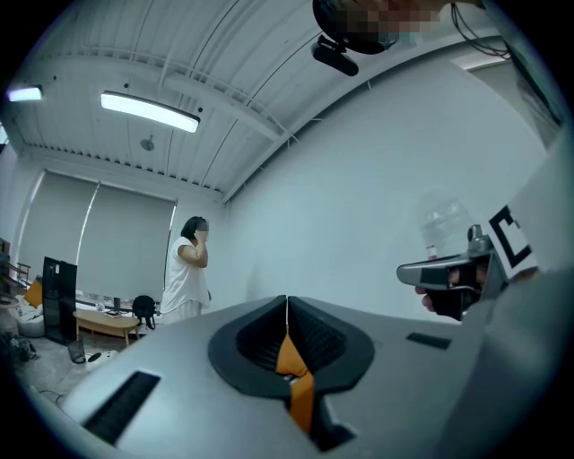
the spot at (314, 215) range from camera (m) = 1.22
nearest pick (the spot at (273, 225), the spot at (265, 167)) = spot at (273, 225)
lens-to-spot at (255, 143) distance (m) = 1.84
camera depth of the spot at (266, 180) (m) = 1.97
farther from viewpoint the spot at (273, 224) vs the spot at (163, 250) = spot at (163, 250)
